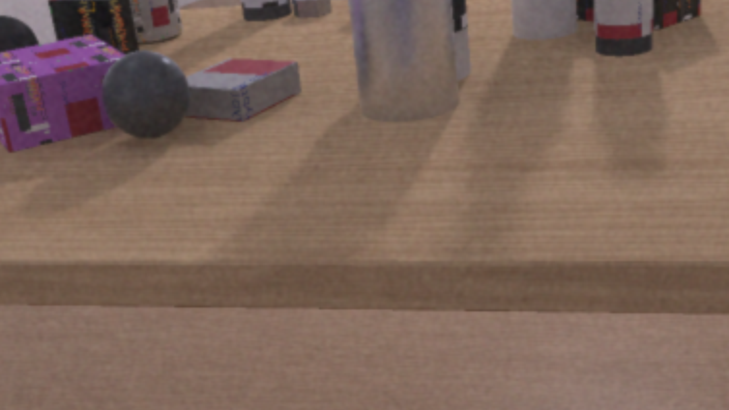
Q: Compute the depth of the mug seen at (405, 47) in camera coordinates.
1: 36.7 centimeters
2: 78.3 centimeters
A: 2: 78.3 centimeters
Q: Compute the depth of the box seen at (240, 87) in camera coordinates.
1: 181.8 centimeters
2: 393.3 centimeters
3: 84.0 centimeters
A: 3: 84.0 centimeters
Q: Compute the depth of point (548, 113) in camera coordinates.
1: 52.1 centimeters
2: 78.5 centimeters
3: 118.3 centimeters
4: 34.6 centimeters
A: 2: 78.5 centimeters
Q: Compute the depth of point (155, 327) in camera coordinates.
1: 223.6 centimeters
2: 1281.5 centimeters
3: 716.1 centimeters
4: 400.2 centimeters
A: 1: 223.6 centimeters
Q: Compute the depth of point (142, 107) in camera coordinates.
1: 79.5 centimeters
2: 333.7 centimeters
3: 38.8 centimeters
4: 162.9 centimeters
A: 1: 79.5 centimeters
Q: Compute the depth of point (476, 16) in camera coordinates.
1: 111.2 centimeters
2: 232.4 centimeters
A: 1: 111.2 centimeters
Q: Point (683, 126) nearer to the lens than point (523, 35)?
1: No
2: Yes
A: 2: Yes
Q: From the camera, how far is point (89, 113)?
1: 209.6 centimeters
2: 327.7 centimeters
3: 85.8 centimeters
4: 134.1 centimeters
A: 3: 85.8 centimeters
